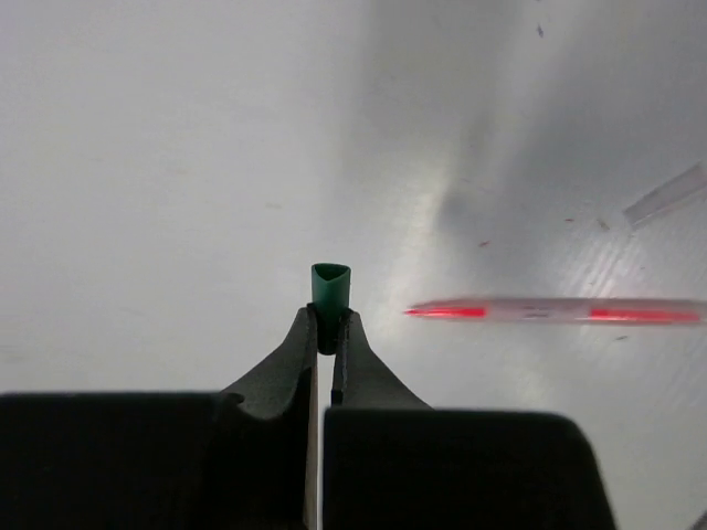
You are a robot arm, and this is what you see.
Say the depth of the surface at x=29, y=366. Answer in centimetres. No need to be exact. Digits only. 39
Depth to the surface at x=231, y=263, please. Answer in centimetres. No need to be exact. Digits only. 27
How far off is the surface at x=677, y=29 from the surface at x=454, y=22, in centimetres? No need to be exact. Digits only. 9
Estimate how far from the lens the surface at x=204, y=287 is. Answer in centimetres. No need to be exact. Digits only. 29
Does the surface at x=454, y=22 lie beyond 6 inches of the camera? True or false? True
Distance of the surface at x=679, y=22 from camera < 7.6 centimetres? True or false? False
